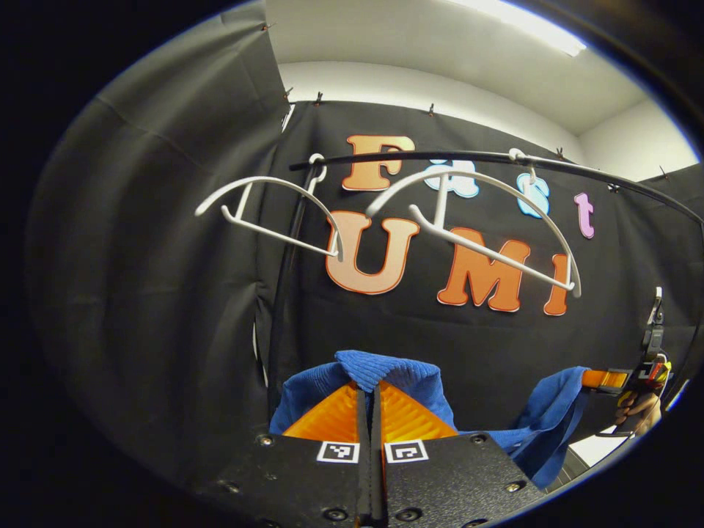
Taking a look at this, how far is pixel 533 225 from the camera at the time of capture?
76.9 centimetres

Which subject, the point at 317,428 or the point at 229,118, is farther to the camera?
the point at 229,118

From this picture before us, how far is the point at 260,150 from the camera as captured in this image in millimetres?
783

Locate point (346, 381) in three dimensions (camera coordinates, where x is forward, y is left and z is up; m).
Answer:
(0.135, 0.005, -0.087)

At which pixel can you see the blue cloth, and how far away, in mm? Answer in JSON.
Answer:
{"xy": [408, 378], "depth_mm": 138}

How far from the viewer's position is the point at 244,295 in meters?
0.792

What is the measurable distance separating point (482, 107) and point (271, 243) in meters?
1.889

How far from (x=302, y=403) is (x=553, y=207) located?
4.069 ft

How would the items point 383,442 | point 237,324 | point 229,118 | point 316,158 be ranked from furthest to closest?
point 237,324
point 229,118
point 316,158
point 383,442

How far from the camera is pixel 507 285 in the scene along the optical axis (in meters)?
0.751

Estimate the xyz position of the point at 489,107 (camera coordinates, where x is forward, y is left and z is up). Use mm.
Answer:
(1229, -1058, 1452)

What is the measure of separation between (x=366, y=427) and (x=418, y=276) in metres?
0.741

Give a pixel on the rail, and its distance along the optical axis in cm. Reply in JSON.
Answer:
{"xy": [459, 157], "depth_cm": 29.1}

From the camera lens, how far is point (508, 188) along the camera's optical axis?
231 millimetres

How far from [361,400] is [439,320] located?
2.438 feet

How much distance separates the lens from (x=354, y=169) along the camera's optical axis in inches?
33.47

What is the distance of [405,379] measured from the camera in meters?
0.138

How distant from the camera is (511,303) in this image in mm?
743

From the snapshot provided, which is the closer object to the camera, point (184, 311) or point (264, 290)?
point (184, 311)
